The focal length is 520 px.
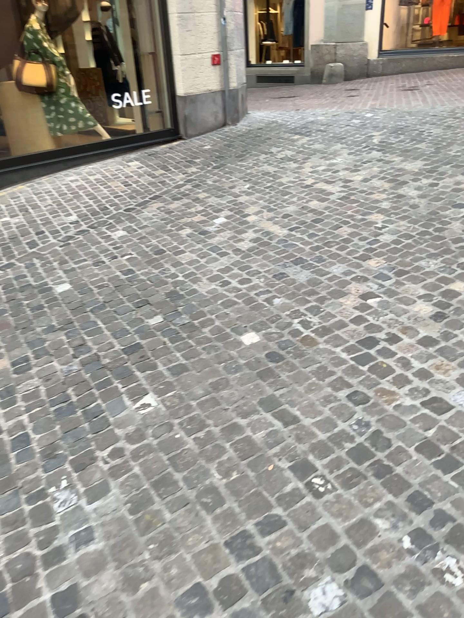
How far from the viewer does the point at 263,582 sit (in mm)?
1468

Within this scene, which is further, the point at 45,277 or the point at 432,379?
the point at 45,277

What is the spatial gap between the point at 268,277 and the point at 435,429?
153 cm

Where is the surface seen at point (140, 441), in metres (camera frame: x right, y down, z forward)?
(-0.36, 0.56, 2.07)

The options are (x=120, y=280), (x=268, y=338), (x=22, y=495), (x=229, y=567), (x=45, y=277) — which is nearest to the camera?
(x=229, y=567)

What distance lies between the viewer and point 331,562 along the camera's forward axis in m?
1.49

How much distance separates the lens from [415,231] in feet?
11.3

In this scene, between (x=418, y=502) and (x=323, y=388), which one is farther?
(x=323, y=388)

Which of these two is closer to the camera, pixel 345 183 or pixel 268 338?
pixel 268 338

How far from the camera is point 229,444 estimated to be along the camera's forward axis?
198 cm

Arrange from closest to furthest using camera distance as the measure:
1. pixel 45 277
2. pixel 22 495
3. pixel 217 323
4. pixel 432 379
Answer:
pixel 22 495 → pixel 432 379 → pixel 217 323 → pixel 45 277

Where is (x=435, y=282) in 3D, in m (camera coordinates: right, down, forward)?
(1.11, -0.11, 2.81)

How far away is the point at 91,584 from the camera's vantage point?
155cm

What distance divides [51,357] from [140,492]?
118 centimetres

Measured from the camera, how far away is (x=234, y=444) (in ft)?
6.48

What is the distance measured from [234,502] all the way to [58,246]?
3096 mm

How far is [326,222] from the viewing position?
3816 mm

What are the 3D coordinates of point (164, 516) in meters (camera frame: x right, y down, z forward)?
(-0.22, 0.72, 1.72)

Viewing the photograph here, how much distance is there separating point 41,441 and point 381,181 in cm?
348

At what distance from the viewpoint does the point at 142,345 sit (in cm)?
271

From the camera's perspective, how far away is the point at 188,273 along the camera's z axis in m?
3.42

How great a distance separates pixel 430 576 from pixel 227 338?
1.47 metres

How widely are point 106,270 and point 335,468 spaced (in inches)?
94.3
